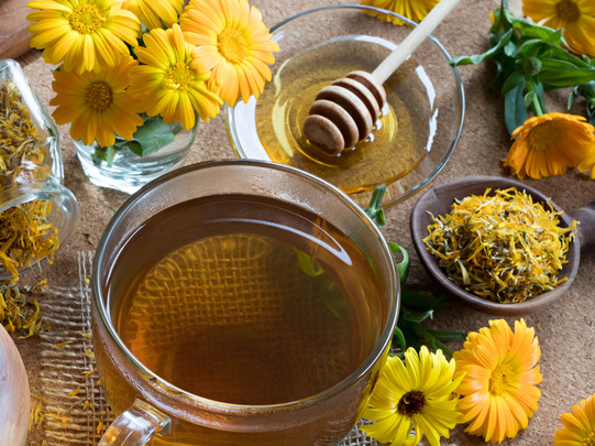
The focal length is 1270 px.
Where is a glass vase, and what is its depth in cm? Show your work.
Pixel: (136, 155)
Edges: (84, 172), (196, 134)
Size in pixels = √((196 - 84)² + (172 - 134)²) = 118 px
Physical size ≈ 5.2 cm
Distance from the camera = focal length × physical size / size in pixels = 1270 × 5.2 / 118 = 56.0 cm
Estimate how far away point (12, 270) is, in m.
0.524
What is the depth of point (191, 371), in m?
0.456
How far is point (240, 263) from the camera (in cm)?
48.5
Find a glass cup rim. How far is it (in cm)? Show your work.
Pixel: (227, 405)
Edges: (92, 264), (394, 324)
Size in pixels = √((394 - 92)² + (324 - 264)²) = 308 px
Physical size ≈ 10.3 cm
Distance from the camera = focal length × physical size / size in pixels = 1270 × 10.3 / 308 = 42.5 cm
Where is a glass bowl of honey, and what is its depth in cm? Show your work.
Pixel: (399, 122)
Edges: (228, 107), (461, 122)
Size in pixels = √((461 - 228)² + (122 - 107)²) = 233 px
Physical size ≈ 10.9 cm
Distance from the camera = focal length × physical size / size in pixels = 1270 × 10.9 / 233 = 59.4 cm
